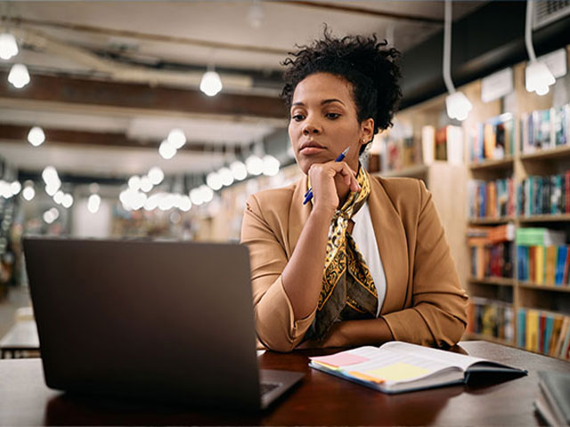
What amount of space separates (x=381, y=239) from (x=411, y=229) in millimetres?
104

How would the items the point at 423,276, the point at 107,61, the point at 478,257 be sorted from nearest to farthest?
the point at 423,276, the point at 478,257, the point at 107,61

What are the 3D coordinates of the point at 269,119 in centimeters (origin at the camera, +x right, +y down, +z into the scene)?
(-19, -116, 678)

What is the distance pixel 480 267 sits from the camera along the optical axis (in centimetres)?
458

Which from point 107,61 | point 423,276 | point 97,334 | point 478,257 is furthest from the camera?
point 107,61

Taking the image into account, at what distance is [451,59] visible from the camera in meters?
4.65

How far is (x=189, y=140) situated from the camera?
999 centimetres

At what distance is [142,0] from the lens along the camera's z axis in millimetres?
4367

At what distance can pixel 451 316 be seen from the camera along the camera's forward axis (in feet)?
4.83

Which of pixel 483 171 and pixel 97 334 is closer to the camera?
pixel 97 334

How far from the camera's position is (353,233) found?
5.35 ft

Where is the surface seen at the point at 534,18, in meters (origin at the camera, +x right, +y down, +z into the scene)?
(1.71, -1.34, 3.75)

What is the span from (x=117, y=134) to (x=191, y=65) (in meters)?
4.01

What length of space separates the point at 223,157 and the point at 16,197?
7900 mm

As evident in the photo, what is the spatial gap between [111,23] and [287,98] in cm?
357

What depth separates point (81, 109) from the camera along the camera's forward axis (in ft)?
20.9

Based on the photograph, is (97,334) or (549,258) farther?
(549,258)

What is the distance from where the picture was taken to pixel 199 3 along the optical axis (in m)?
4.38

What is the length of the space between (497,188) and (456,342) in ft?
10.7

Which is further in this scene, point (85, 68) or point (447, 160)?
point (85, 68)

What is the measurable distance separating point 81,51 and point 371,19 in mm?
2756

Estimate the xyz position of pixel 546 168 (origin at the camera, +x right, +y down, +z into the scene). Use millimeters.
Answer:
(1988, -342, 4176)

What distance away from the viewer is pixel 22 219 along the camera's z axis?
55.1 ft
